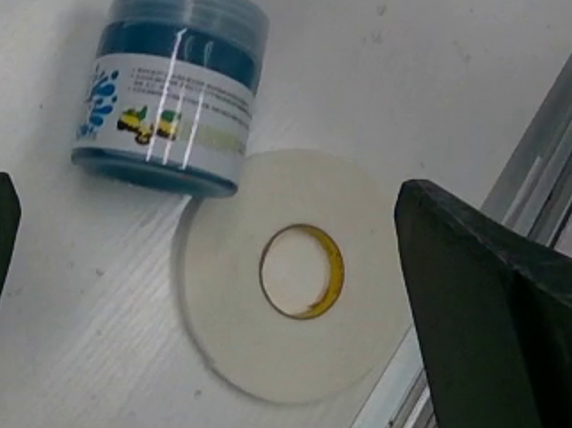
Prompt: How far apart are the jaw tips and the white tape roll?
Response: about 17.4 cm

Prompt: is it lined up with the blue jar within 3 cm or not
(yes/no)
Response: no

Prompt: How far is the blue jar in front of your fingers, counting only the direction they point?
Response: about 7.8 cm

